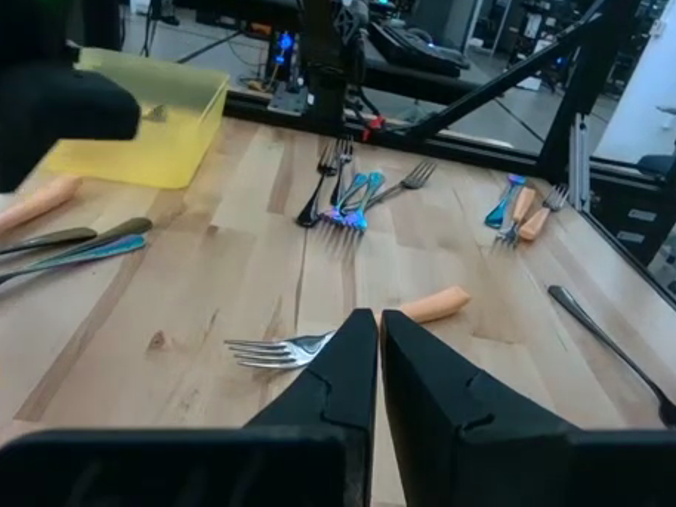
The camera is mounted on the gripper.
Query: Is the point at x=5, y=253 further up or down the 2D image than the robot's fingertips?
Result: Up.
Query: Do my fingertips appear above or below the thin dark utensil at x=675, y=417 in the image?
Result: Above.
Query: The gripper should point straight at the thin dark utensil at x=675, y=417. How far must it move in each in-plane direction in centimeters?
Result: Right 22.2 cm / down 16.7 cm.
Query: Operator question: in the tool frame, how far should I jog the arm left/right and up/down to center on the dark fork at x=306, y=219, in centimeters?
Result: Left 3.9 cm / down 8.1 cm.
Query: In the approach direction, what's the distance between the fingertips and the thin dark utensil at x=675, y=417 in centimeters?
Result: 17.0 cm.
